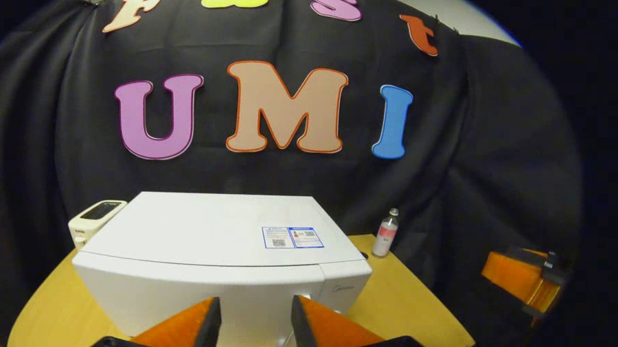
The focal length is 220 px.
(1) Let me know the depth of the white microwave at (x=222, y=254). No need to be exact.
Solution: Roughly 230 mm.
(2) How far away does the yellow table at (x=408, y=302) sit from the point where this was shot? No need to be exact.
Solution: 451 mm or so.
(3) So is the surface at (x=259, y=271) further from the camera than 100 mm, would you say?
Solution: Yes.
